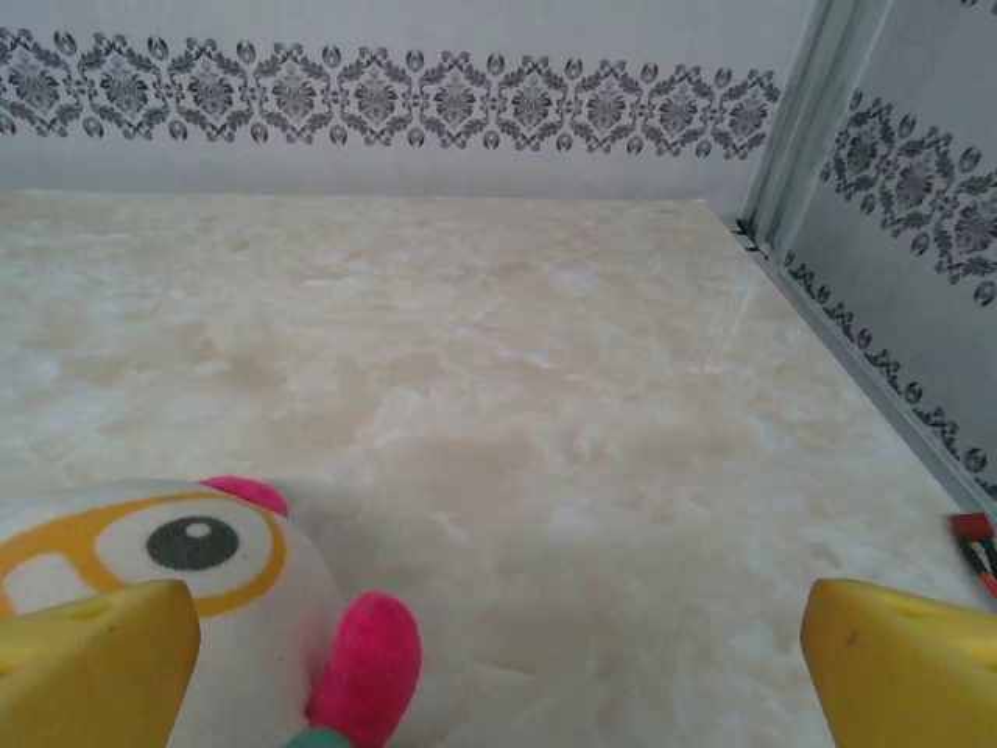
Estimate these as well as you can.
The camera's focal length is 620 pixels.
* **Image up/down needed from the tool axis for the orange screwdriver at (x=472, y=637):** orange screwdriver not found
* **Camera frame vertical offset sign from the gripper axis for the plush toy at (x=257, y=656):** down
